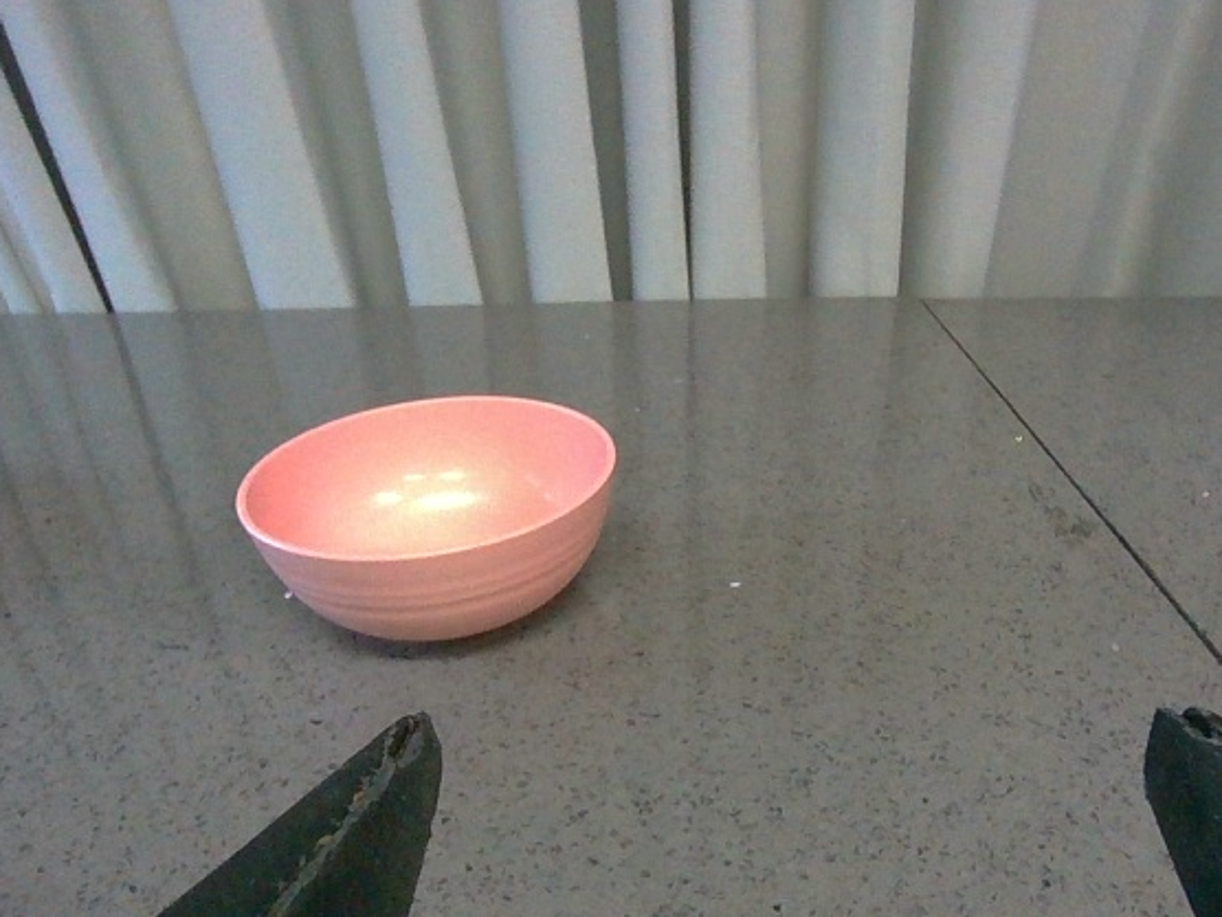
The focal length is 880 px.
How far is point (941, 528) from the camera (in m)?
0.388
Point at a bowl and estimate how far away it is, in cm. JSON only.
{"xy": [427, 515], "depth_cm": 38.8}
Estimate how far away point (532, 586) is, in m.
0.300
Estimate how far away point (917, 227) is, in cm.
72.9
